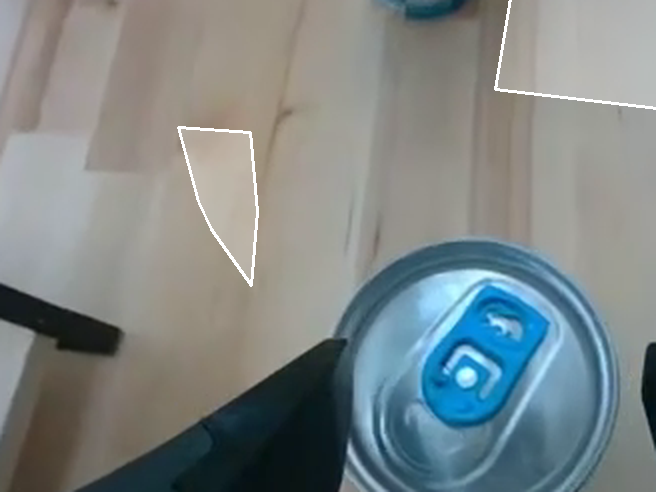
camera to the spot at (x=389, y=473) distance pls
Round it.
The camera is 4 inches from the spot at (x=389, y=473).

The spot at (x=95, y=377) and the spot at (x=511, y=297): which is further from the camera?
It's the spot at (x=95, y=377).

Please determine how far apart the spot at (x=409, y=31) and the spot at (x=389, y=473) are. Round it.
9 inches or so.

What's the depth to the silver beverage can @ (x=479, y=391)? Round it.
I'd estimate 4 inches.

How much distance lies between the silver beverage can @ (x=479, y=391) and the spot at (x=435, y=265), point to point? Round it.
It comes to 1 inch.

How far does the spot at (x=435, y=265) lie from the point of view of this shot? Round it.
It's 5 inches away.

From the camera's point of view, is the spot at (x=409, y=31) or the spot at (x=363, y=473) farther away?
The more distant is the spot at (x=409, y=31).

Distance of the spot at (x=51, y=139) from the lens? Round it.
Around 13 inches.

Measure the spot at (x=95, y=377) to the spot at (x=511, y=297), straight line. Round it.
I get 8 inches.

